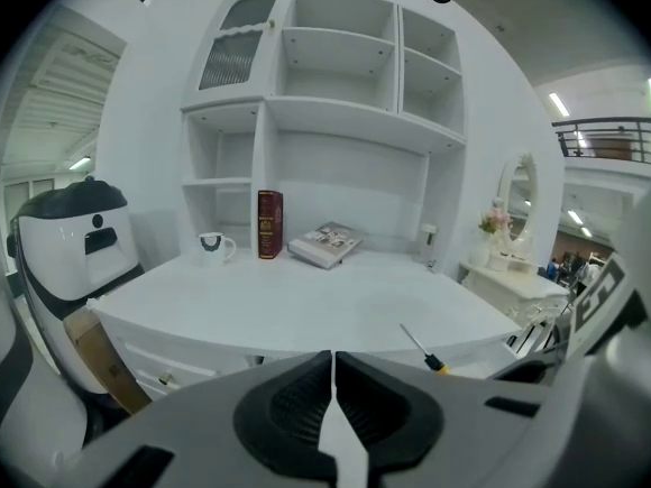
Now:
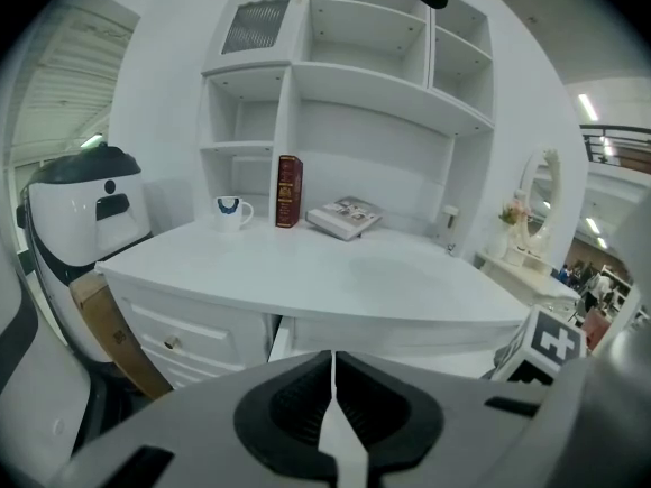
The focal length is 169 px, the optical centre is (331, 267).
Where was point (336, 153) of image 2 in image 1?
[314, 180]
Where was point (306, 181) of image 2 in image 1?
[287, 210]
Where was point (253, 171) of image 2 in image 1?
[235, 201]
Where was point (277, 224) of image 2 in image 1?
[260, 256]
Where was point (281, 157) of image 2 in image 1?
[259, 192]
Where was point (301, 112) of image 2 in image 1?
[278, 144]
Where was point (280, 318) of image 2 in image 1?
[262, 358]
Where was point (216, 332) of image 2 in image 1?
[206, 370]
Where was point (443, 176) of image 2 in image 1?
[420, 194]
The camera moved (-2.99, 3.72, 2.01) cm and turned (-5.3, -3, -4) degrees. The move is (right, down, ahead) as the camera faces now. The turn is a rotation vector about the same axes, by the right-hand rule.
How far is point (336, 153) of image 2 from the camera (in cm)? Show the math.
Match in image 1: (314, 180)
Lens distortion: too large to triangulate
Estimated depth ≈ 63.9 cm
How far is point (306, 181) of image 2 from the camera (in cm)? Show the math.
Match in image 1: (287, 210)
Lens distortion: small
Without the rotation = (287, 210) rotated by (5.3, 3, 4) degrees = (300, 190)
Parallax in y = 190 − 181 = 9 px, too small to triangulate
Estimated depth ≈ 69.0 cm
